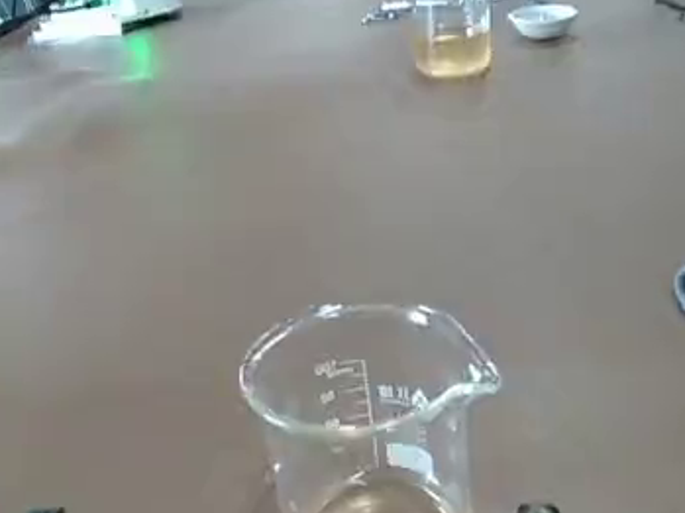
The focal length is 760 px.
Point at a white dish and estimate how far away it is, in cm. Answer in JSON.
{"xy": [542, 22], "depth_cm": 75.3}
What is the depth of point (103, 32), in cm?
113.0
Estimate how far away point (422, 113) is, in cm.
60.9
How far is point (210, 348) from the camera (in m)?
0.337
